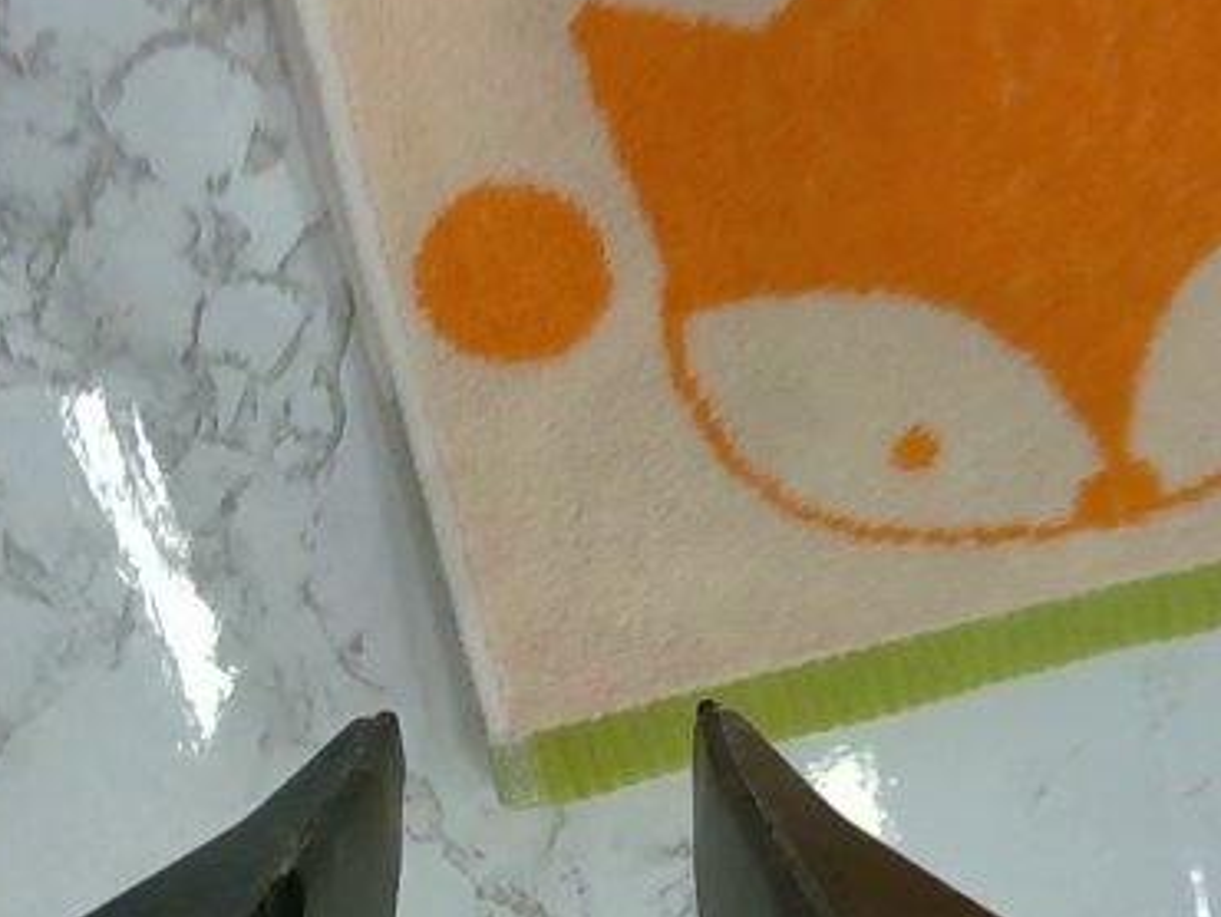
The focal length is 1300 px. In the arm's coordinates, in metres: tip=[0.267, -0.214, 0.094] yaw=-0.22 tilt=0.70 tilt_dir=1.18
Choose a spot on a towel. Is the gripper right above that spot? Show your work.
Towel: pixel (952, 242)
Spot straight below the gripper: (482, 600)
Offset right in the picture ≈ 0.081 m
Offset up in the picture ≈ 0.062 m
Picture right, in the arm's axes = (cos(yaw), sin(yaw)) = (cos(-0.22), sin(-0.22)) = (0.976, -0.218)
Picture up, in the arm's axes = (-sin(yaw), cos(yaw)) = (0.218, 0.976)
Move = offset right × picture right + offset up × picture up = 0.081 × (0.976, -0.218) + 0.062 × (0.218, 0.976) = (0.093, 0.043) m
Target = tip + move = (0.267, -0.214) + (0.093, 0.043) = (0.360, -0.171) m
Distance to move = √(0.093² + 0.043²) = 0.102 m
Lined up (within 0.02 m)? 0.102 ≥ 0.02, so no
